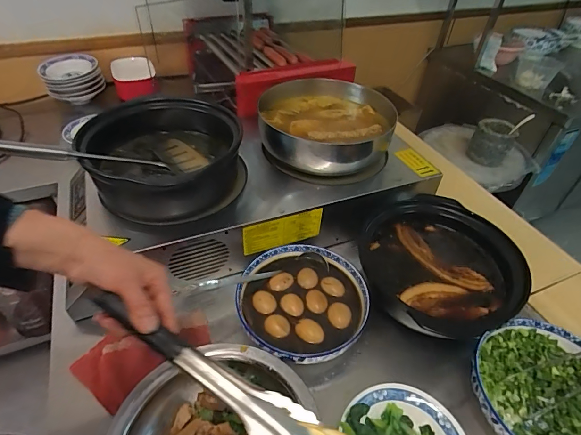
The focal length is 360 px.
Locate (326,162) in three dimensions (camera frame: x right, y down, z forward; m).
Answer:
(0.070, -0.108, 0.707)

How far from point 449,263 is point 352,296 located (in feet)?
0.666

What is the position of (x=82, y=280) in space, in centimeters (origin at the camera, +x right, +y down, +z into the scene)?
(-22.1, 6.7, 38.0)

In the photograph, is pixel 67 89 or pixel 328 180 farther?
pixel 67 89

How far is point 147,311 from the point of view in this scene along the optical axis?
14.73 inches

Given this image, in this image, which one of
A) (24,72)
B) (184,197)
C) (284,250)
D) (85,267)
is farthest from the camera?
(24,72)

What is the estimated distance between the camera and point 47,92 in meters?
1.125

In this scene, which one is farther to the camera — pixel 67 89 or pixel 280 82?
pixel 67 89

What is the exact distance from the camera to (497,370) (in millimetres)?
543

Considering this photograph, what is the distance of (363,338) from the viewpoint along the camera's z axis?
651mm

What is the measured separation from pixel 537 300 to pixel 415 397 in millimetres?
338

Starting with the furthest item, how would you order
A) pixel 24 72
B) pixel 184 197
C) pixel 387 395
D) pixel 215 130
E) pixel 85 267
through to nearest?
pixel 24 72, pixel 215 130, pixel 184 197, pixel 387 395, pixel 85 267

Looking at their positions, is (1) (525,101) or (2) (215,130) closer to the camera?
(2) (215,130)

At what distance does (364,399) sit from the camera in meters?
0.503

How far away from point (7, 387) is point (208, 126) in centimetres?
133.1

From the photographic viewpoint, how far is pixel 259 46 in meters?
1.141

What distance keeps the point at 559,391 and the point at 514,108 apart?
46.19 inches

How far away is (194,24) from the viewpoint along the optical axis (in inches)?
46.64

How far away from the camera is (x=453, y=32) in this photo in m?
1.589

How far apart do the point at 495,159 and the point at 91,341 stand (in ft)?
4.307

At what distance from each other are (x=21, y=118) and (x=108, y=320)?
106.6 centimetres

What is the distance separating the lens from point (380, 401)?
504mm

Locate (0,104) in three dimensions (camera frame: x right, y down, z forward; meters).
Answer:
(-0.892, -0.348, 1.099)
